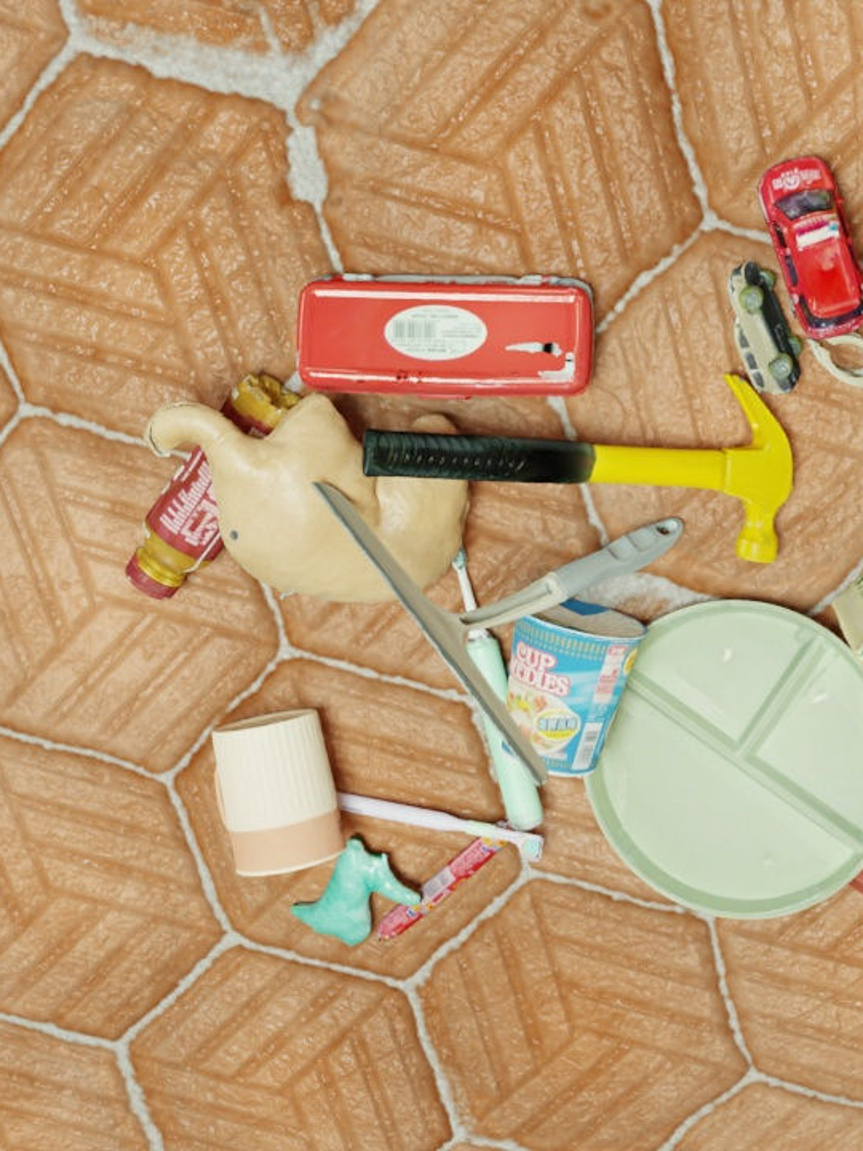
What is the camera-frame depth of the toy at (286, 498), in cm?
98.7
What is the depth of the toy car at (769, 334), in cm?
98.8
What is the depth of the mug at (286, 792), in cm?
108.9
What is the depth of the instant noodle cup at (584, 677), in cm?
103.8
